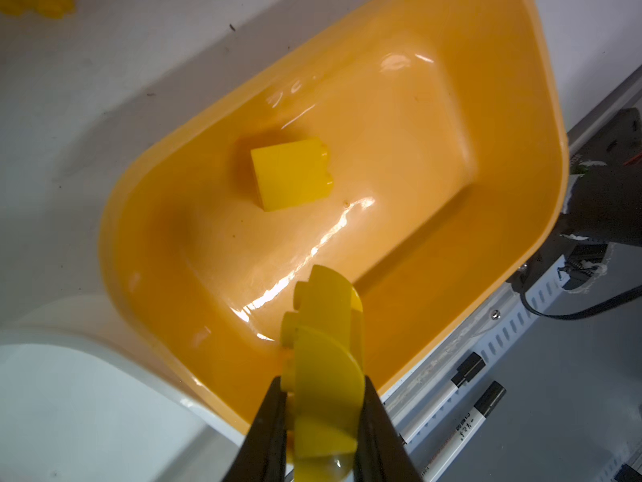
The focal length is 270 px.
1. Looking at this photo, what's the depth of the yellow lego at (324, 342), in cm? Reply in plain English.
6.9cm, roughly.
2. please estimate depth for pixel (68, 145)
In cm, please. Reply in plain English.
Roughly 14.4cm from the viewpoint.
3. Give the depth of pixel (17, 394) relative to the camera. In cm, please. Reply in plain English.
Close to 15.8cm.
4. Am I right that pixel (554, 467) is closer to the camera than pixel (250, 408), or not? Answer yes or no.
no
